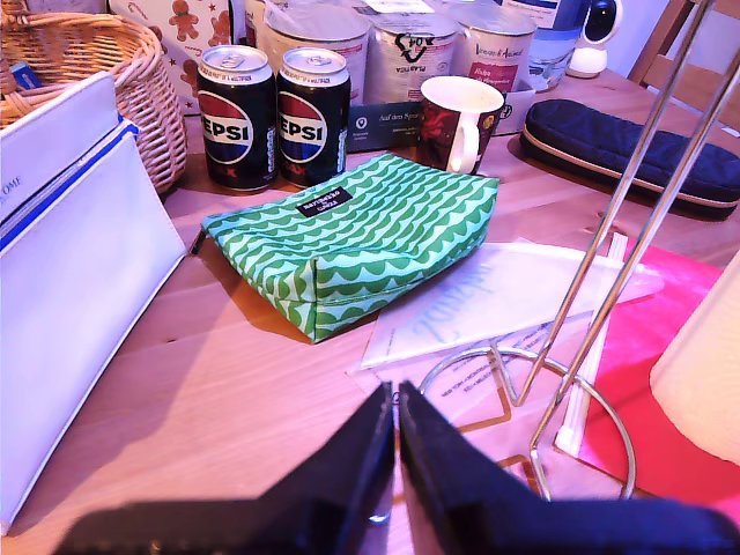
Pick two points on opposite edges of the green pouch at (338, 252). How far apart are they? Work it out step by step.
True size ≈ 21.1 cm
Endpoints: (248, 284), (495, 197)
Size in the image = √((495 - 248)² + (284 - 197)²) = 262 px
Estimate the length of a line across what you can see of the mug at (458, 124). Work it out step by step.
True size ≈ 7.0 cm
Endpoints: (422, 122), (493, 127)
Size in the image = √((493 - 422)² + (127 - 122)²) = 71 px
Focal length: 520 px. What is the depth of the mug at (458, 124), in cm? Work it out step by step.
Distance from the camera = focal length × true size / size in the image = 520 × 7.0 / 71 = 51.3 cm
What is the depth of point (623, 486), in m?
0.31
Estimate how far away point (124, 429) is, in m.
0.31
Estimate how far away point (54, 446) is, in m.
0.29
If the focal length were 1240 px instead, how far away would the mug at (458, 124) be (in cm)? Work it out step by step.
Distance from the camera = focal length × true size / size in the image = 1240 × 7.0 / 71 = 122.3 cm
